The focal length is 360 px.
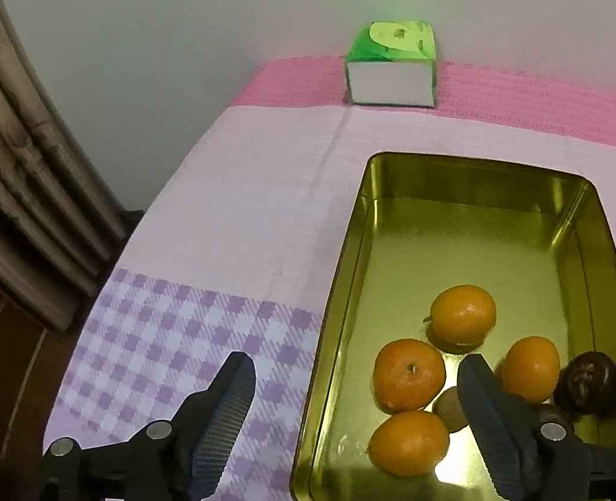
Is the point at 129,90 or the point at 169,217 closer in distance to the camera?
the point at 169,217

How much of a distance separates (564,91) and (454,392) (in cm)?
41.8

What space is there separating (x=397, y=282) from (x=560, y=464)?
18.6 cm

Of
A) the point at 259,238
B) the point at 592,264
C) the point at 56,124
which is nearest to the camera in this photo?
the point at 592,264

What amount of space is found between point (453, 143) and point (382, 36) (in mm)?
158

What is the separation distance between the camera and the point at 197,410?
8.3 centimetres

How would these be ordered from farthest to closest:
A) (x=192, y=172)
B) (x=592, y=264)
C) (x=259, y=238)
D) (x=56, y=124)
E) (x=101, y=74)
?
(x=56, y=124) → (x=101, y=74) → (x=192, y=172) → (x=259, y=238) → (x=592, y=264)

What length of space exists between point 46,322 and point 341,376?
3.294ft

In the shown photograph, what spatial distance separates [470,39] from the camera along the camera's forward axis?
1.243 ft

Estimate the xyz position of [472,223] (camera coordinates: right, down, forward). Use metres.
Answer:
(0.123, -0.021, 0.253)

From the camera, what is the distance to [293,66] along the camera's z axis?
47.1 cm

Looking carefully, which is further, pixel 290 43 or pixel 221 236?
pixel 290 43

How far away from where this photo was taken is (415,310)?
0.223 meters

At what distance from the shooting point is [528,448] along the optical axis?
60 millimetres

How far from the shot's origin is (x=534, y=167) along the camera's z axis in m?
0.219

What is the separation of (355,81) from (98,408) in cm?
38.6

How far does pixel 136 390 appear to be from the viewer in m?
0.229

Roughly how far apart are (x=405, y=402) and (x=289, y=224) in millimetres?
167

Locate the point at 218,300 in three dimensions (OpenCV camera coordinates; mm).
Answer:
(-66, 35, 259)

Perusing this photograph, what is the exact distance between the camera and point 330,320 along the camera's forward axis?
0.188 m

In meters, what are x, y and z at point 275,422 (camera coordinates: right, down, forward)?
(-0.021, 0.102, 0.199)

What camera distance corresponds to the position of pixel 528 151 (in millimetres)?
295
